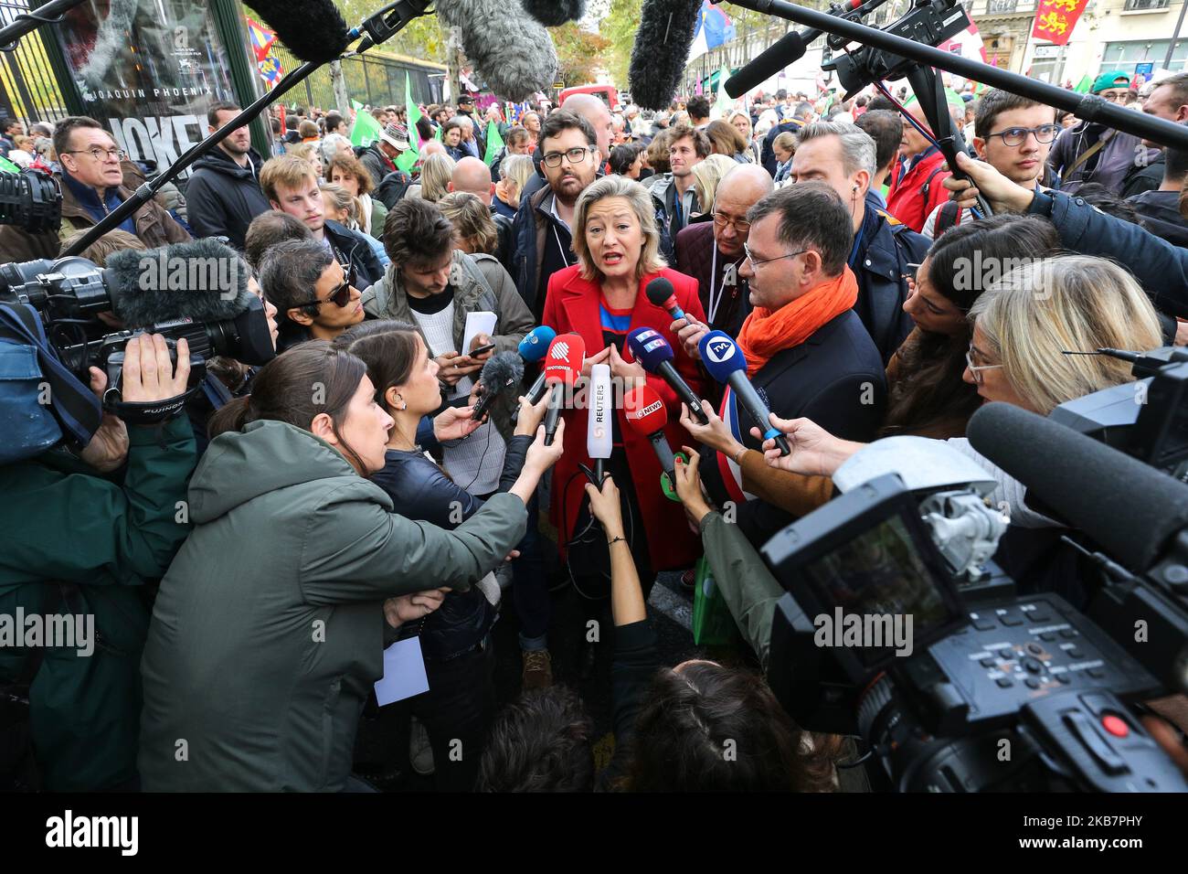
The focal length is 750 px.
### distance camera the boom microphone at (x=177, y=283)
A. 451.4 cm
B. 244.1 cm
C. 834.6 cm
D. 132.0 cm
D. 132.0 cm

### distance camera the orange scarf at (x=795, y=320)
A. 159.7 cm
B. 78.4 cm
A. 159.7 cm

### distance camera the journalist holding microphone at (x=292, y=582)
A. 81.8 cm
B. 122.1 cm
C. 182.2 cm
B. 122.1 cm

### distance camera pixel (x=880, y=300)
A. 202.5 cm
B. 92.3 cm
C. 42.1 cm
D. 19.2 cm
A. 202.5 cm

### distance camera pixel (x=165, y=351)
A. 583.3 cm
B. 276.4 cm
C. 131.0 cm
C. 131.0 cm

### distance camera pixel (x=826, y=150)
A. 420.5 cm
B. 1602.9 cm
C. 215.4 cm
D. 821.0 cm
C. 215.4 cm

